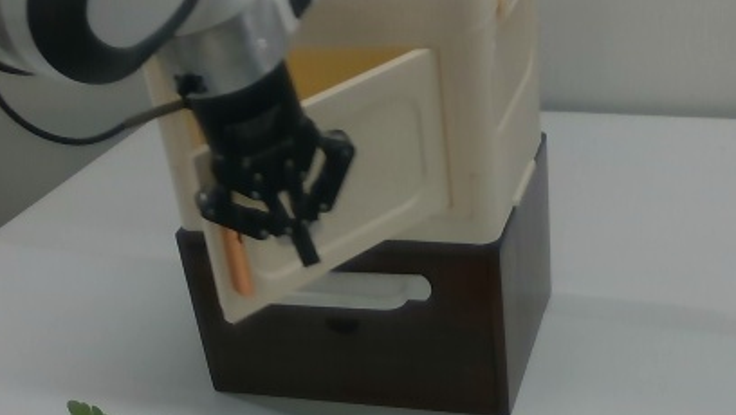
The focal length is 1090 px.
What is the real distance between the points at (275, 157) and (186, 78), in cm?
10.3
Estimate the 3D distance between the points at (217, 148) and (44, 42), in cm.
18.0
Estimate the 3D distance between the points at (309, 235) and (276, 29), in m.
0.175
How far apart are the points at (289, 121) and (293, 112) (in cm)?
0.7
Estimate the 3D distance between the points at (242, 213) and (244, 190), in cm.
2.5
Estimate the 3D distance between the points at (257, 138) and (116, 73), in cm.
13.5
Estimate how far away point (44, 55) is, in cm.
62.7
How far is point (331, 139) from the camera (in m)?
0.819
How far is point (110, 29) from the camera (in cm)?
62.6
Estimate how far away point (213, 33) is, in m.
0.702
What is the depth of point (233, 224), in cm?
82.8
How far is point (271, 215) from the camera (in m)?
0.828
